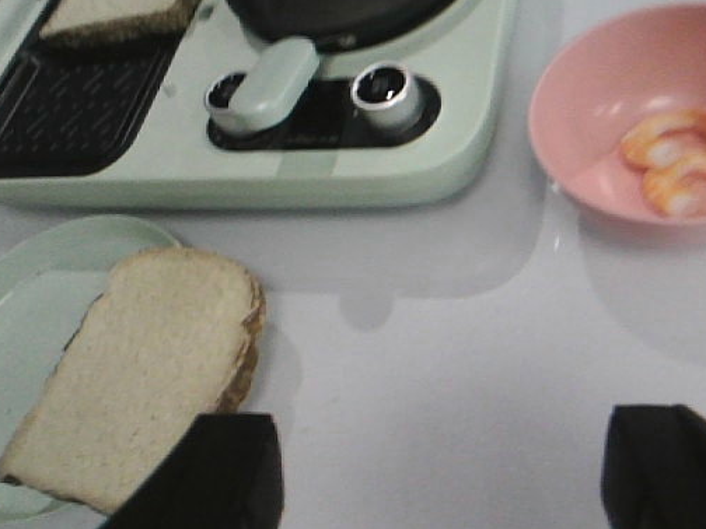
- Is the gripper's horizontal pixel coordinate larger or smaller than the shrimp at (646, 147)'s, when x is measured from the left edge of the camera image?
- smaller
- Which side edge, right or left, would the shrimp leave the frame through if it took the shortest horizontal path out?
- right
